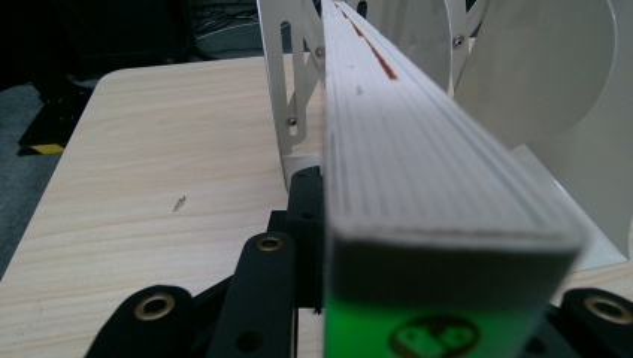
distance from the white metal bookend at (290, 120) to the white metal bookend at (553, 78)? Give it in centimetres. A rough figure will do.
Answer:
17 cm
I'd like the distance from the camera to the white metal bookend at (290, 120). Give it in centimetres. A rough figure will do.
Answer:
25 cm
